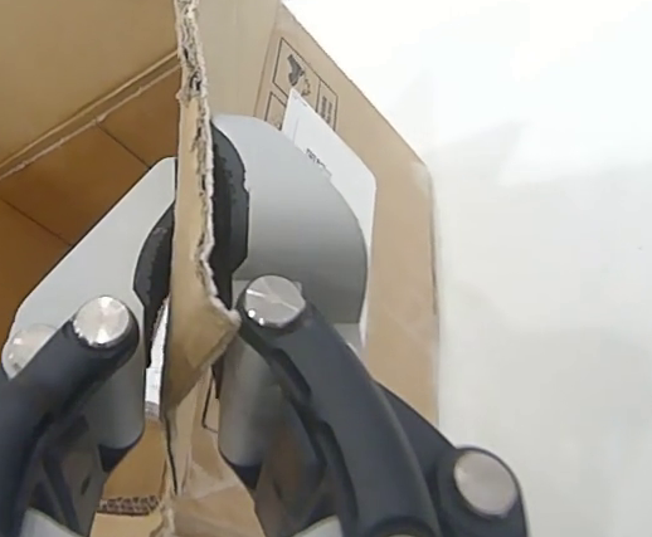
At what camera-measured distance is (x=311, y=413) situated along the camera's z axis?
0.261ft

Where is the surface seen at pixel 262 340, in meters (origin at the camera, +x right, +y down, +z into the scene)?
(-0.009, 0.010, 0.085)

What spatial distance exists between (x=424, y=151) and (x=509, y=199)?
7.4 cm

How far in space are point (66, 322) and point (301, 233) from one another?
0.133 feet

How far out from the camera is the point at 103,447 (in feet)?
0.289

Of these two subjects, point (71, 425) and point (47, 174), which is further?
point (47, 174)

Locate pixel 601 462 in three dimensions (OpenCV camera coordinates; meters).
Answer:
(0.107, 0.076, 0.277)

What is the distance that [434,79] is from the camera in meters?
0.434

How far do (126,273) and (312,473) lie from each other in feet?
0.133

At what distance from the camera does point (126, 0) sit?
34.4 cm

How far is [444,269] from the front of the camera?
0.360 meters

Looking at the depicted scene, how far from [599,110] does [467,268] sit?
0.113 metres

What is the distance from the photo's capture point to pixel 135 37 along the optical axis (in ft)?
1.173

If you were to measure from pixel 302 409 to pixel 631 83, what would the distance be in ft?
1.090

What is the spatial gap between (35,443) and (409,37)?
460mm

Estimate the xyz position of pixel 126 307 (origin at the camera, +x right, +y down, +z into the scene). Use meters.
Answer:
(-0.029, 0.006, 0.085)

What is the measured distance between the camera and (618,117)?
341 mm

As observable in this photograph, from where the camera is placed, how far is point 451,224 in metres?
0.370

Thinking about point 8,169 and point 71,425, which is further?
point 8,169

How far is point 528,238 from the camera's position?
0.339 m
